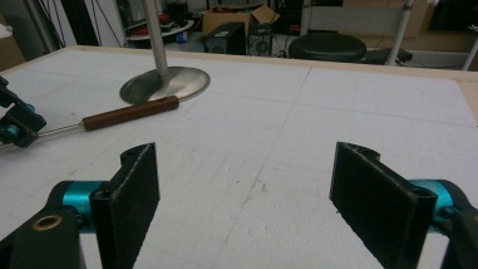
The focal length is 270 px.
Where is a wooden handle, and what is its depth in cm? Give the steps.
Pixel: (108, 118)
Endpoints: (83, 125), (178, 101)
Size in pixels = √((178 − 83)² + (125 − 101)²) = 98 px
Actual size ≈ 12.5 cm
Distance = focal length × actual size ÷ size in pixels = 270 × 12.5 ÷ 98 = 34.4 cm
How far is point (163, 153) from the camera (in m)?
0.301
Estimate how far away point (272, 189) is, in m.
0.245
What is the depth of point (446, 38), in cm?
187.5
